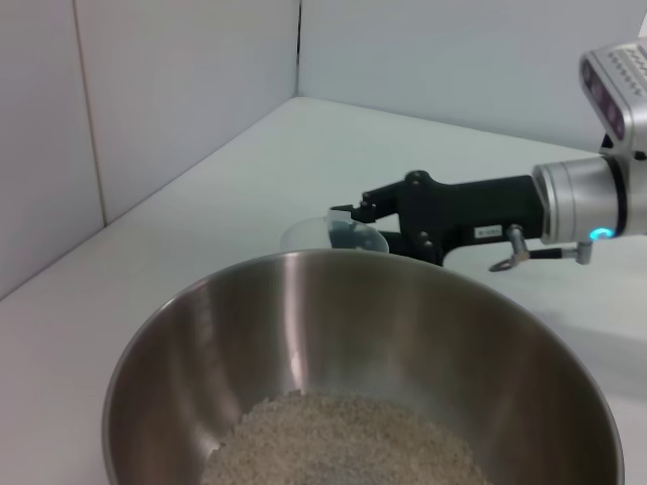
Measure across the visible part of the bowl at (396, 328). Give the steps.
True size ≈ 21.6 cm
Opposite edges: (116, 367), (582, 367)
Size in pixels = 582 - 116 = 466 px
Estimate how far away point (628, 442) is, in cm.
37.3
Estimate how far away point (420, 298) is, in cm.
37.1
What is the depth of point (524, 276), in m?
0.511
